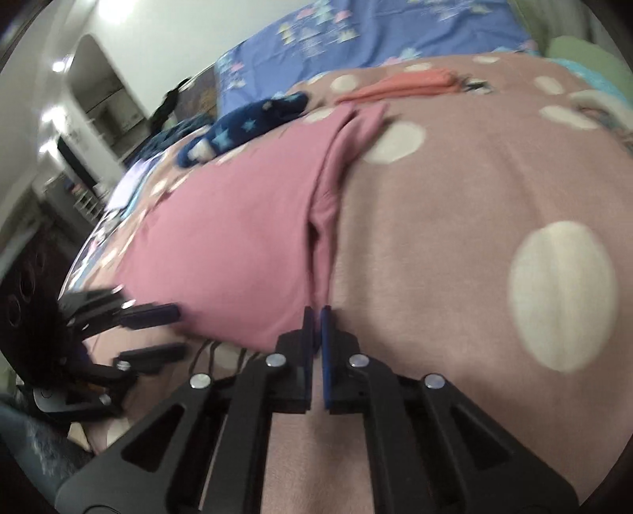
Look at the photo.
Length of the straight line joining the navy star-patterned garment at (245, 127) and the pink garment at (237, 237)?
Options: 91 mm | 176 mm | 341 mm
341 mm
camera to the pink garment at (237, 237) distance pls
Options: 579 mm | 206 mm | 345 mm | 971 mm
206 mm
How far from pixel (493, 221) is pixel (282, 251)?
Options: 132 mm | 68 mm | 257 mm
132 mm
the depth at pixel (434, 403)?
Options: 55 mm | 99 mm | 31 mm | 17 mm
55 mm
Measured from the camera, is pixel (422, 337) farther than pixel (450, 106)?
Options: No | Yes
No
